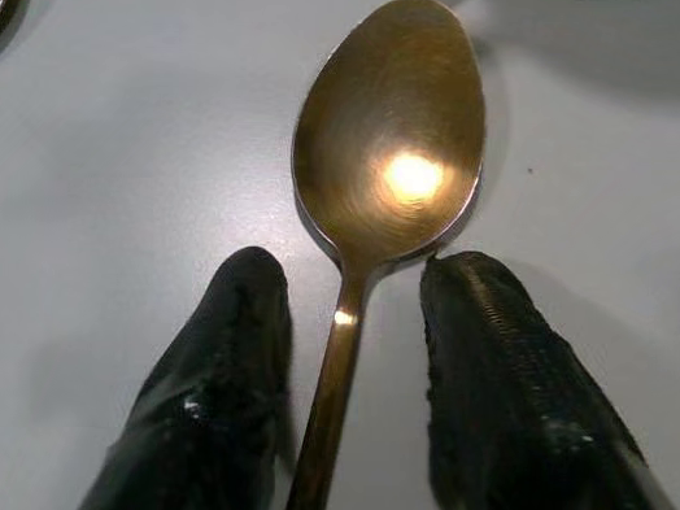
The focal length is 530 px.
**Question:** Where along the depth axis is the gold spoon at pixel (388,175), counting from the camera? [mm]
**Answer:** 118

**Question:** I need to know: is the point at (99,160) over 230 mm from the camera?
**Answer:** No.

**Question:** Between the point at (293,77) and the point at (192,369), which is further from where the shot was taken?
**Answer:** point at (293,77)

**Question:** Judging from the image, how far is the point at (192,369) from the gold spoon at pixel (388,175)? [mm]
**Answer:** 67

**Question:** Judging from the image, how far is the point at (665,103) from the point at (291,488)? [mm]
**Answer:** 123

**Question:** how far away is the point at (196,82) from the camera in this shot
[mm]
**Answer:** 131

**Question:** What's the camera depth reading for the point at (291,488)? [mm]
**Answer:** 94

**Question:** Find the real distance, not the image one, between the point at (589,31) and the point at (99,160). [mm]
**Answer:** 129

